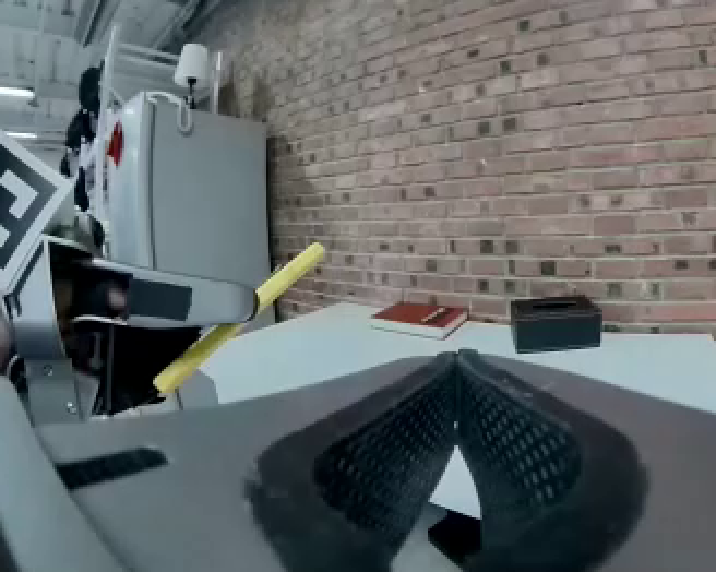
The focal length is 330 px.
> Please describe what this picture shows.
A robotic gripper is seen close up in front of a white table bearing a red book and a black box, while another gripper holds a yellow stick-like object, with a brick wall and a pale refrigerator-like cabinet behind.
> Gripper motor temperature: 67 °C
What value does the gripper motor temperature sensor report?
67 °C
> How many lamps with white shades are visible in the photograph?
There is one lamp with a white shade.
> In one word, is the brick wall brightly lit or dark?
Bright
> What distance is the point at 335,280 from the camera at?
133.0 cm.
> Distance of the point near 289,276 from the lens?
25.0 cm.
